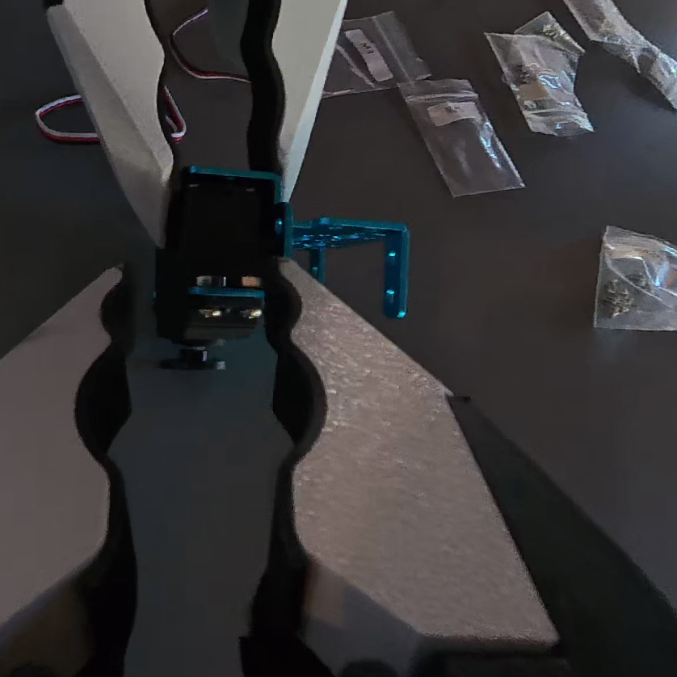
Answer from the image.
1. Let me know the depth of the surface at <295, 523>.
approximately 77 mm
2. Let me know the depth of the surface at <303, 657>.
approximately 179 mm
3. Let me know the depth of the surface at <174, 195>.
approximately 160 mm
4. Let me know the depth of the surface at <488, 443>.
approximately 93 mm
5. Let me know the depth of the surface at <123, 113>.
approximately 145 mm
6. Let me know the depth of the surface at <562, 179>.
approximately 328 mm
